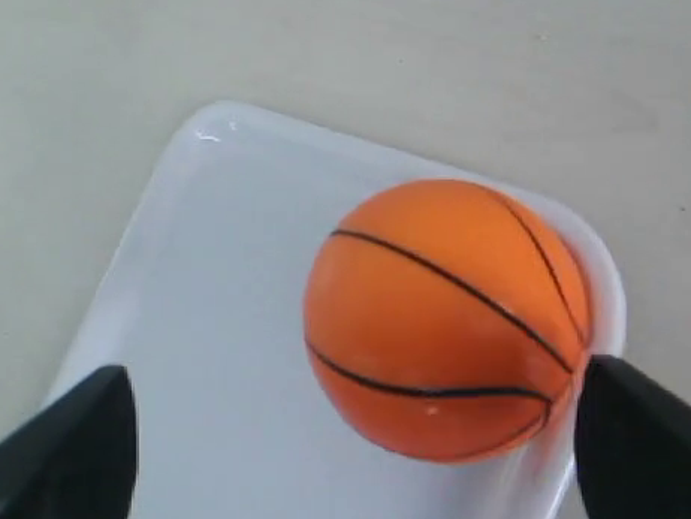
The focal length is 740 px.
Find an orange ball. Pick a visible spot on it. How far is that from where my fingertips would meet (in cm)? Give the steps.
Where the fingertips would meet: pixel (353, 412), depth ≈ 12.0 cm
Orange ball: pixel (447, 319), depth ≈ 13.1 cm
Ahead = object depth - fingertip depth = 13.1 - 12.0 = 1.1 cm
Right of the fingertips ≈ 1.7 cm
Down from the fingertips ≈ -1.4 cm
Straight-line distance = sqrt(ahead^2 + right^2 + down^2) = sqrt(1.1^2 + 1.7^2 + (-1.4)^2) = 2.5 cm
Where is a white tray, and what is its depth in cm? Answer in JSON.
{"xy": [226, 383], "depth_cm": 23.8}
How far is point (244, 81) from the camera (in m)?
0.300
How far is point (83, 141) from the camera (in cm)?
36.6
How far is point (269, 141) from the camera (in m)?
0.272
